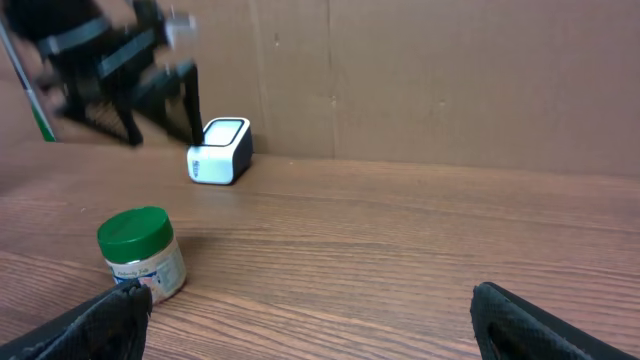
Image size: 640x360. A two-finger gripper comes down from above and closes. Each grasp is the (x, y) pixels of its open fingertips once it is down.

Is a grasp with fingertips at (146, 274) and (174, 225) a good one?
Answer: Yes

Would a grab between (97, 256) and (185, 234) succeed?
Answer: Yes

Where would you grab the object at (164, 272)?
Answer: [[95, 267], [184, 232]]

